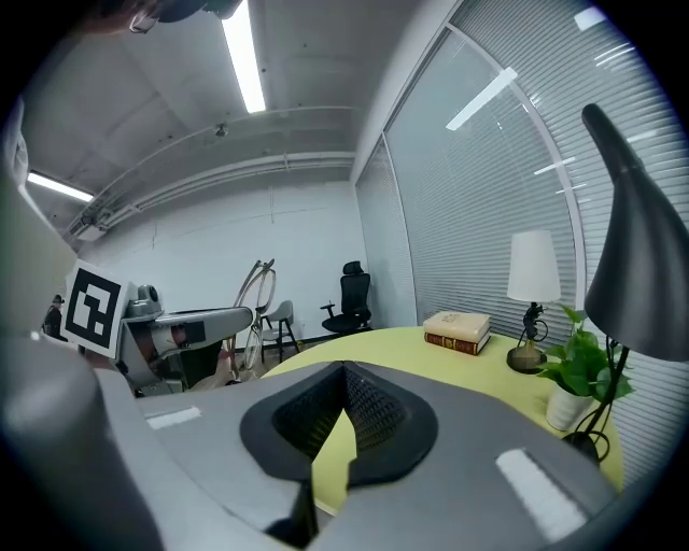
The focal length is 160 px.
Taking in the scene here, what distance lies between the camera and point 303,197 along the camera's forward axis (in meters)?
2.412

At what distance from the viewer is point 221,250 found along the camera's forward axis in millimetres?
2234

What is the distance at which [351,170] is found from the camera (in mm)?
2313

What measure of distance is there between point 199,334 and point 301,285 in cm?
237.7

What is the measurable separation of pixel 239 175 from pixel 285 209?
0.862 metres

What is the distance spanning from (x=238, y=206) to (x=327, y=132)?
1.956 m

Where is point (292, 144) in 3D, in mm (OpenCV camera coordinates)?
(-861, -2196, 2149)

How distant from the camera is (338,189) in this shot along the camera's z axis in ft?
8.075

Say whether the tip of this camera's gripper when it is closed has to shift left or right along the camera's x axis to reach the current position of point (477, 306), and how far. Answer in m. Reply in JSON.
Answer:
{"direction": "right", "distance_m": 0.716}

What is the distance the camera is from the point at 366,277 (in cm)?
212.2

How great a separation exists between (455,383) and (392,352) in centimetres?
27.2

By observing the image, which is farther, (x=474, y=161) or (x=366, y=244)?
(x=366, y=244)

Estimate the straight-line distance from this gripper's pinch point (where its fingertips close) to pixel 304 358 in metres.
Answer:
0.621

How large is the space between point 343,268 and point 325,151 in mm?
1966

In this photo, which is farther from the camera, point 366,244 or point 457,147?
point 366,244

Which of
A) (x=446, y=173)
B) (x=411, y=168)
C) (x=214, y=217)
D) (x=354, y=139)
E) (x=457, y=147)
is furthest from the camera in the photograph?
(x=214, y=217)

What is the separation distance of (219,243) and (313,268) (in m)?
1.636

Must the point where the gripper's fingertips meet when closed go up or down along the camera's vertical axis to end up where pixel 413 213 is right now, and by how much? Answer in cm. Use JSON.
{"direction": "up", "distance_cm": 55.7}

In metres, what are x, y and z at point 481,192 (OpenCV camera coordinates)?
(0.655, -0.415, 0.586)

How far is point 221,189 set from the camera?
7.169 ft

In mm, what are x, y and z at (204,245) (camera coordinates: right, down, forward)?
(-2337, -544, 2173)

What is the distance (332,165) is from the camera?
7.055 ft

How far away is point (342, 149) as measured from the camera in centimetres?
228.4

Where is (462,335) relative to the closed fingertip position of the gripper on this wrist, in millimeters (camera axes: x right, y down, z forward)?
(408, 140, 361)

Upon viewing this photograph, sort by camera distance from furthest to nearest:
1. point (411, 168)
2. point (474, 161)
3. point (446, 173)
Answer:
point (411, 168) → point (446, 173) → point (474, 161)

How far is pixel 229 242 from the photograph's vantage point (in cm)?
225.6

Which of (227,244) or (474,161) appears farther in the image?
(227,244)
